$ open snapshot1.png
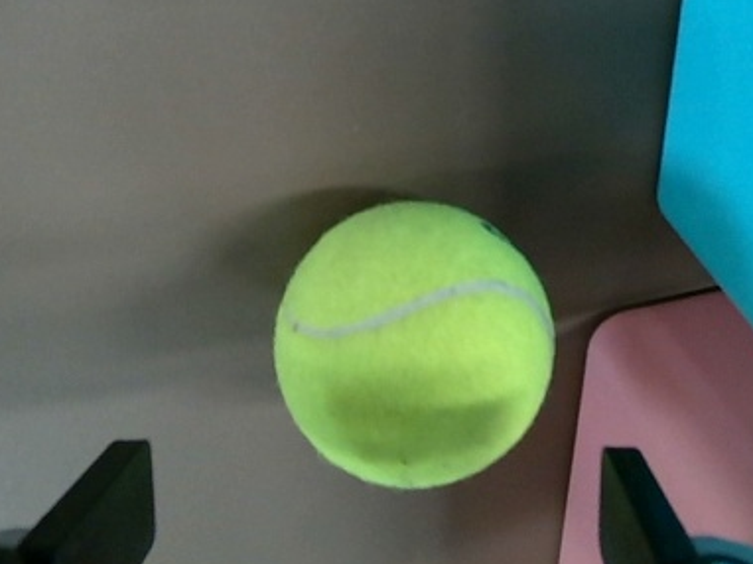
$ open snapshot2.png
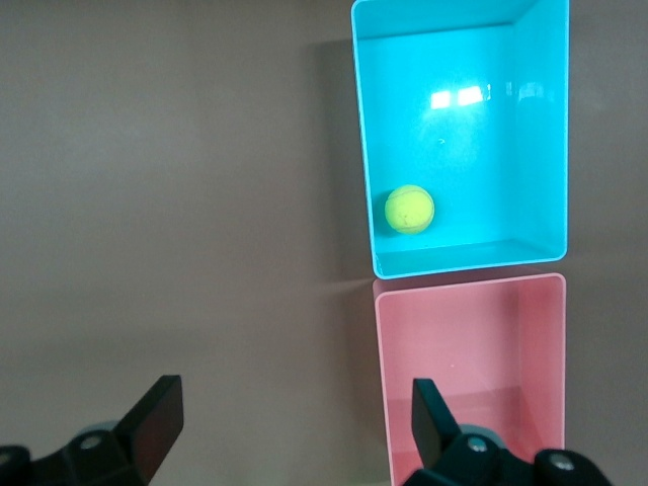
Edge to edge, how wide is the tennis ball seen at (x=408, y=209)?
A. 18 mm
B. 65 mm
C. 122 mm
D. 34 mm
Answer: B
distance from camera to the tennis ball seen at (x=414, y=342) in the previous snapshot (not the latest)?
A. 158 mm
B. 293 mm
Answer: A
